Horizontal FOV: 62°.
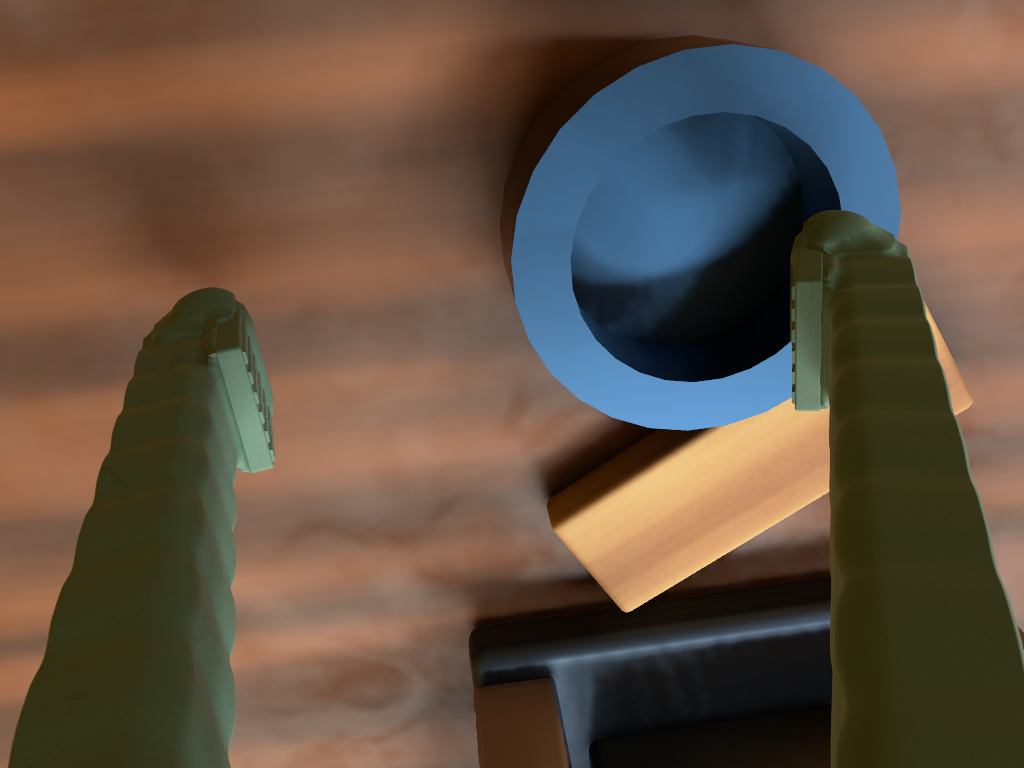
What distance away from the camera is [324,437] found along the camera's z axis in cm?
28.4

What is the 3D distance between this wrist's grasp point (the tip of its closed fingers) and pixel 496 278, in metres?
0.04

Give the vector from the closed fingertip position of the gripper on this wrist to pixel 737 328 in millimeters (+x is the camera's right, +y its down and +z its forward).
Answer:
(69, 0, 37)

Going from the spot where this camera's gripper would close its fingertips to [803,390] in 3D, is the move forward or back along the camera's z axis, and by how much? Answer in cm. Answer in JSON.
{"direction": "back", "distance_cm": 3.7}

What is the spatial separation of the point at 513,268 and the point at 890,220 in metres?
0.10

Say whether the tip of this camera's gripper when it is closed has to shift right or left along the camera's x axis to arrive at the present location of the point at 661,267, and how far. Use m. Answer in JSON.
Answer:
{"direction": "right", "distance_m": 0.043}

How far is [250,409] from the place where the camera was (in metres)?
0.20

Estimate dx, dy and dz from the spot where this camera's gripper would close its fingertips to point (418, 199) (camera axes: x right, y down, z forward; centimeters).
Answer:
(-3.0, -3.7, 2.0)

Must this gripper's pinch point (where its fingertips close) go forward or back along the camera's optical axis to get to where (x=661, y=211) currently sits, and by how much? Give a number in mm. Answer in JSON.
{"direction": "forward", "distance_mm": 21}

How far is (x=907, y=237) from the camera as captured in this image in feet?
0.90

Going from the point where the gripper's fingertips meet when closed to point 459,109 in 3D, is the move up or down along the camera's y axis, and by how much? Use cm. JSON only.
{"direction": "up", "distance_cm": 6.1}

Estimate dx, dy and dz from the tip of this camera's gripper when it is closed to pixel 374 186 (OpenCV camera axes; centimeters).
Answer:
(-4.3, -4.1, 1.7)

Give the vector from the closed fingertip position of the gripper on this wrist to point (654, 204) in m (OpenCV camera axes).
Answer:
(0.040, -0.036, 0.020)

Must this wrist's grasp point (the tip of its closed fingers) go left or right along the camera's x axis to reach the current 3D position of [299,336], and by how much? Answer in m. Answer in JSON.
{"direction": "left", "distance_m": 0.069}

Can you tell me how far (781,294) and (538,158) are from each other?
93mm

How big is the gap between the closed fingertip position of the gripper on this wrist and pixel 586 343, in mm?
21

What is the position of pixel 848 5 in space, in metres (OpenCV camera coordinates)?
(0.095, -0.107, 0.242)

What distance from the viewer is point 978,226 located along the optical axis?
0.28 m

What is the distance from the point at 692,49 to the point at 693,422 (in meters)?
0.10

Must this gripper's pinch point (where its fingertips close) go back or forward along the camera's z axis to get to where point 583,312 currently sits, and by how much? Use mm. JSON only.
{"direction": "forward", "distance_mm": 28}
